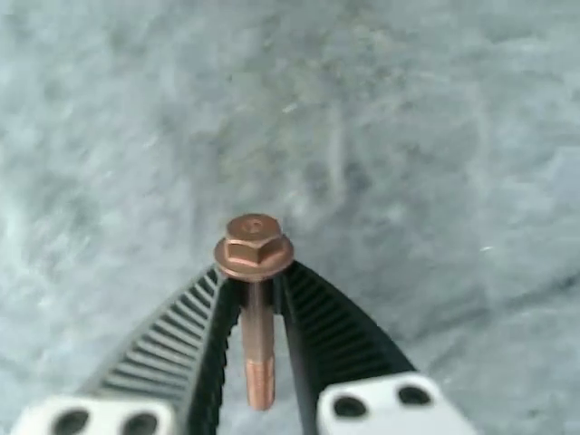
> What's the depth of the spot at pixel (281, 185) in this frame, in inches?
Somewhere near 5.1in.
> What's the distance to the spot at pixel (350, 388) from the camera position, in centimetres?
7.7cm or so.
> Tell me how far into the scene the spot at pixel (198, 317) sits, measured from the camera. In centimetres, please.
9.9cm, roughly.
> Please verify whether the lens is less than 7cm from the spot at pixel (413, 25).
no
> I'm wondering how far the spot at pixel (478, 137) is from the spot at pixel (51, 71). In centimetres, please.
That's roughly 13.0cm.
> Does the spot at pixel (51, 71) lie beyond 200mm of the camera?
no
